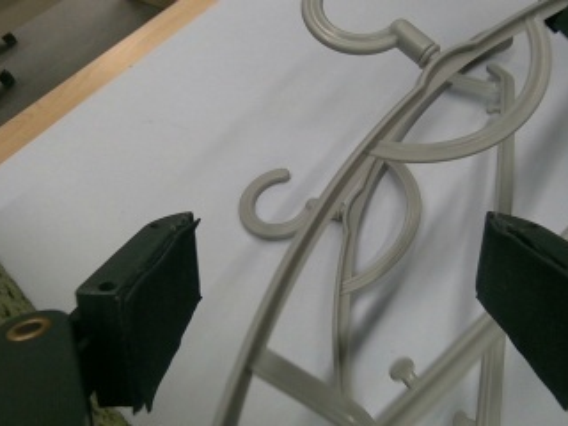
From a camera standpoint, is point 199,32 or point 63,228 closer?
point 63,228

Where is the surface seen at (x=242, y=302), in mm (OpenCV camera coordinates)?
(-27, 60, 258)

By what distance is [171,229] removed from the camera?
0.286 ft

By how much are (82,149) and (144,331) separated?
35.7 cm

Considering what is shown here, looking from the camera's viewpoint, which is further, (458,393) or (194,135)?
(194,135)

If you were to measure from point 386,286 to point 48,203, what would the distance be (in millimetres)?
293

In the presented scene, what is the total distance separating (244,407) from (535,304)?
19.0 centimetres

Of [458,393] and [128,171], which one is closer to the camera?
[458,393]

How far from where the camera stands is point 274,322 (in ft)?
0.789

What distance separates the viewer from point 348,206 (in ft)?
0.888

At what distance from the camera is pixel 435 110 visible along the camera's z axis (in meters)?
0.322

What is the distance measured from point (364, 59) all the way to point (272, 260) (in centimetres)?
23.1

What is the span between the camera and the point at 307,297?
252 mm

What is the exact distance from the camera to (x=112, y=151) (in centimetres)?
36.6

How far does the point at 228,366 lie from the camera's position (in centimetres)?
23.6

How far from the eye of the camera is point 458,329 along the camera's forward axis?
0.223 m

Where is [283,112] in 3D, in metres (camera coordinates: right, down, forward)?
(0.000, -0.092, 0.355)

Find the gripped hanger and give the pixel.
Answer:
(304, 258)
